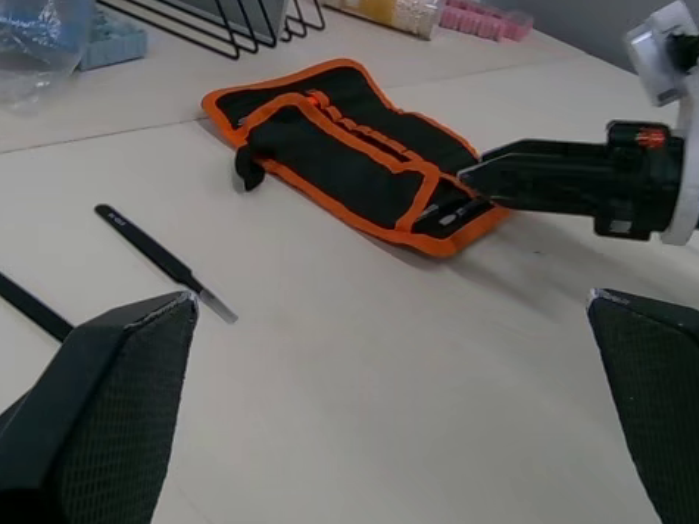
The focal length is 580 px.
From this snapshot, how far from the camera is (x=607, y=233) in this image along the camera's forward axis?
0.990 feet

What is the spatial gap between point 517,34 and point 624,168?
0.53m

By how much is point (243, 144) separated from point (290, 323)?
14.8cm

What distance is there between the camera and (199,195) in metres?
0.33

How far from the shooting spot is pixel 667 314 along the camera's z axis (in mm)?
82

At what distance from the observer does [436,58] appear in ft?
2.03

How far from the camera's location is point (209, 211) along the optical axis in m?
0.32

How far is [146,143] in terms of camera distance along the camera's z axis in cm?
35.7

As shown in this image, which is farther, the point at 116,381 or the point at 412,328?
the point at 412,328

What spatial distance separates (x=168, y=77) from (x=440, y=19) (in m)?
0.41

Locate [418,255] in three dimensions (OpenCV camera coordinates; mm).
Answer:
(39, -4, 326)

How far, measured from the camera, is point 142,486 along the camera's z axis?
0.254 feet

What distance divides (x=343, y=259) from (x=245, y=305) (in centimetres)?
6.5

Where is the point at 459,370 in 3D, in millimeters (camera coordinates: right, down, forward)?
(49, 48, 260)

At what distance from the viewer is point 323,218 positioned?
33.4cm

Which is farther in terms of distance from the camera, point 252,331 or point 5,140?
point 5,140

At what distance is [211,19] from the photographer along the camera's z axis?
52.2 cm

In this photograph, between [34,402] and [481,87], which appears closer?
[34,402]

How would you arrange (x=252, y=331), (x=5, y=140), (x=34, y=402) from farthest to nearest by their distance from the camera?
(x=5, y=140)
(x=252, y=331)
(x=34, y=402)

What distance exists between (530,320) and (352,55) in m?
0.36

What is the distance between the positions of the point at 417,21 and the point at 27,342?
0.55 m

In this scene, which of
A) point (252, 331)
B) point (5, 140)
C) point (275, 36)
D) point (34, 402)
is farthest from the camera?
point (275, 36)

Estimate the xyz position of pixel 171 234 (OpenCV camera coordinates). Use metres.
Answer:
(-0.091, -0.014, 0.294)
